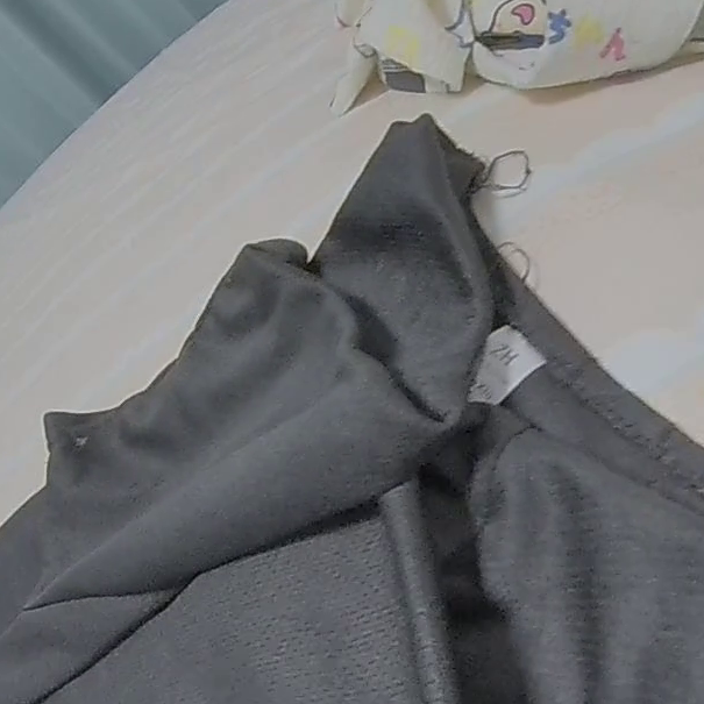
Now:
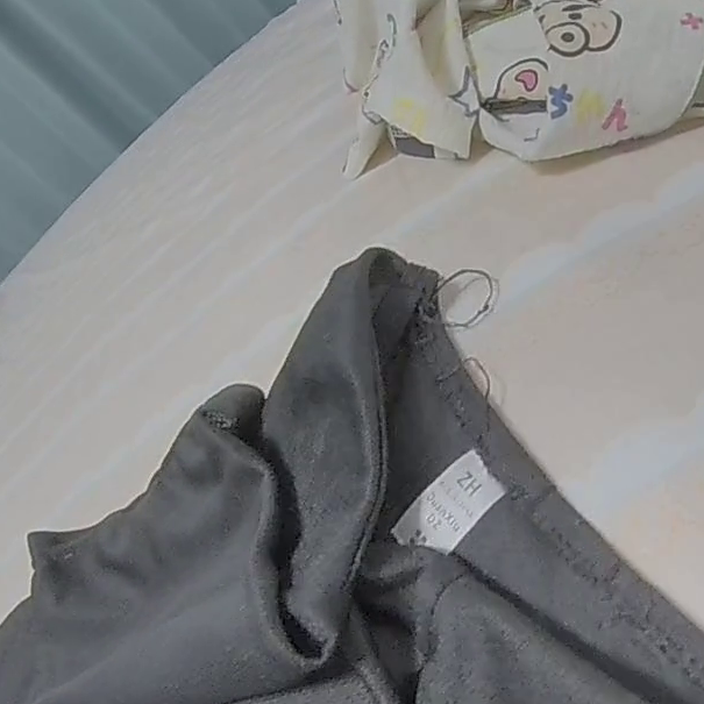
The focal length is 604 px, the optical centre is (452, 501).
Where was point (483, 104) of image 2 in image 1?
[477, 37]
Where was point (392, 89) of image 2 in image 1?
[386, 19]
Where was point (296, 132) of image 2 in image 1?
[283, 74]
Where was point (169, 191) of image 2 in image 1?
[150, 137]
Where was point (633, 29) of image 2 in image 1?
out of view
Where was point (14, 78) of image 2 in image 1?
out of view
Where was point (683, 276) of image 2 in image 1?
[681, 194]
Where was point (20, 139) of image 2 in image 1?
out of view
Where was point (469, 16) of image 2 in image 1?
out of view
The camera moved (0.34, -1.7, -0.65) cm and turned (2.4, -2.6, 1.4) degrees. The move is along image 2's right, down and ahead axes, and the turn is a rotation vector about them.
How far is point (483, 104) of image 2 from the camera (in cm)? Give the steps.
Same point in image 1: (477, 37)
Lens distortion: too large to triangulate
Estimated depth: about 23.2 cm
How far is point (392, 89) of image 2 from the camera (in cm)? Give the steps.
Same point in image 1: (386, 19)
Lens distortion: too large to triangulate
Estimated depth: about 22.7 cm
